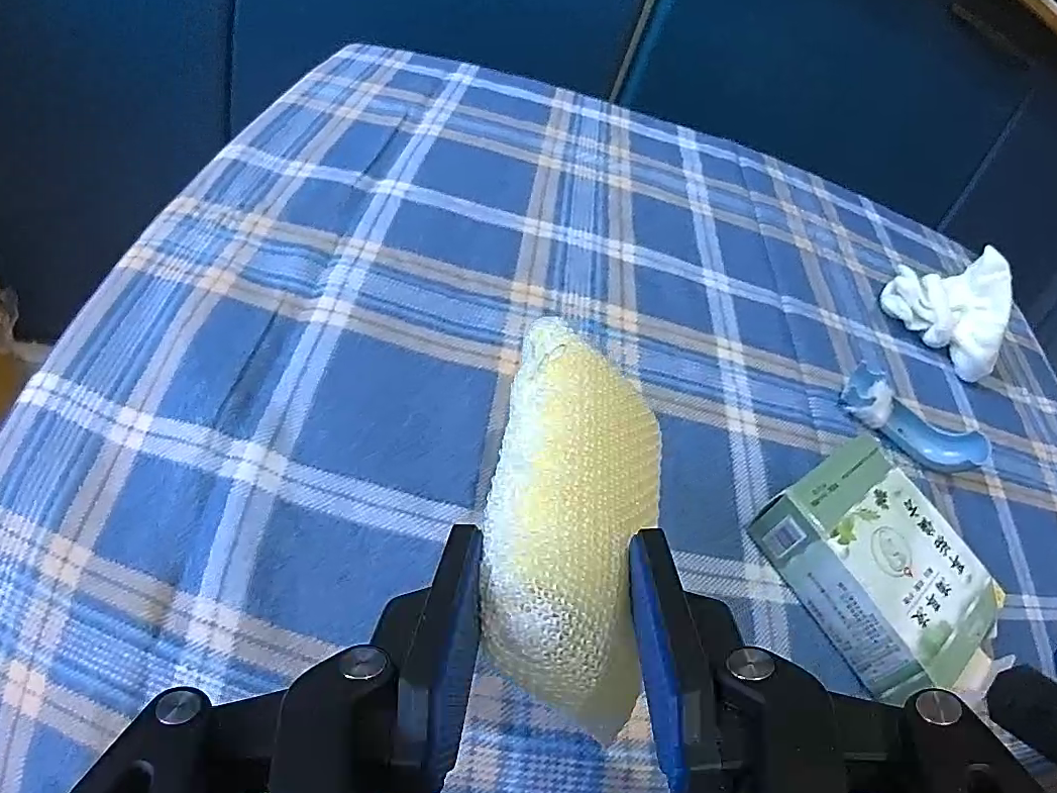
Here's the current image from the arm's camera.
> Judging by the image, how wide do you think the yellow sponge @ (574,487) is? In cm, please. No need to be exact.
About 3 cm, judging by the image.
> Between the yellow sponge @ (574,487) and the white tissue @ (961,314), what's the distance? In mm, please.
Just about 283 mm.
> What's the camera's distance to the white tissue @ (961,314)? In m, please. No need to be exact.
Roughly 0.29 m from the viewpoint.
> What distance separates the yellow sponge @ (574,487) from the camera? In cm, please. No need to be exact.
Maybe 12 cm.
